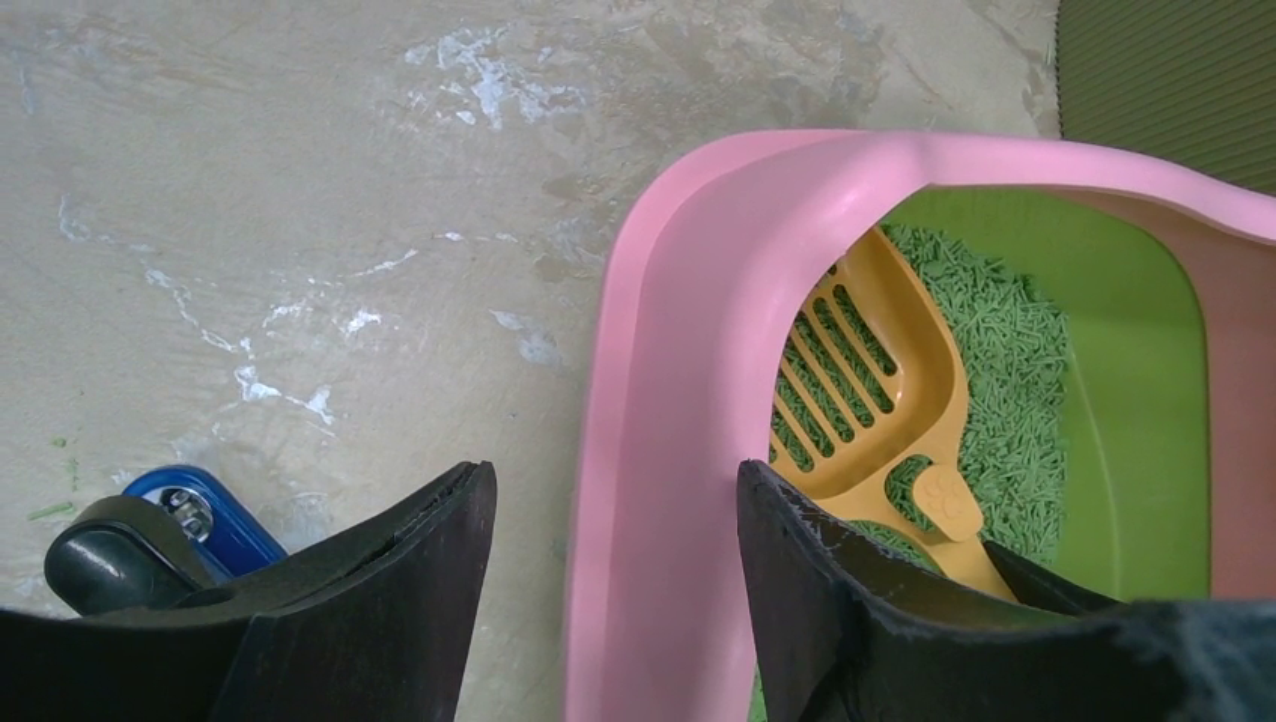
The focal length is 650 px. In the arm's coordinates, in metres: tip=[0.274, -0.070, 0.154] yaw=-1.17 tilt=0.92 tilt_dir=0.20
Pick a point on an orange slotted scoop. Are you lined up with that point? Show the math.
Orange slotted scoop: pixel (870, 352)
Going straight down, the gripper lands at: (544, 442)
Error right in the image ≈ 0.129 m
Error up in the image ≈ 0.040 m
Image right, in the arm's axes = (cos(yaw), sin(yaw)) = (cos(-1.17), sin(-1.17)) = (0.390, -0.921)
Image up, in the arm's axes = (-sin(yaw), cos(yaw)) = (0.921, 0.390)
Move = error right × image right + error up × image up = 0.129 × (0.390, -0.921) + 0.040 × (0.921, 0.390) = (0.087, -0.103) m
New position = tip + move = (0.274, -0.070) + (0.087, -0.103) = (0.361, -0.173) m
Length of the move = √(0.087² + (-0.103)²) = 0.135 m
Lined up (within 0.02 m)? 0.135 ≥ 0.02, so no
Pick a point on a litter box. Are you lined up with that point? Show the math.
Litter box: pixel (1141, 239)
Going straight down, the gripper lands at: (544, 442)
Error right in the image ≈ 0.238 m
Error up in the image ≈ 0.088 m
Image right, in the arm's axes = (cos(yaw), sin(yaw)) = (cos(-1.17), sin(-1.17)) = (0.390, -0.921)
Image up, in the arm's axes = (-sin(yaw), cos(yaw)) = (0.921, 0.390)
Move = error right × image right + error up × image up = 0.238 × (0.390, -0.921) + 0.088 × (0.921, 0.390) = (0.174, -0.185) m
New position = tip + move = (0.274, -0.070) + (0.174, -0.185) = (0.448, -0.255) m
Length of the move = √(0.174² + (-0.185)²) = 0.254 m
Lined up (within 0.02 m)? 0.254 ≥ 0.02, so no
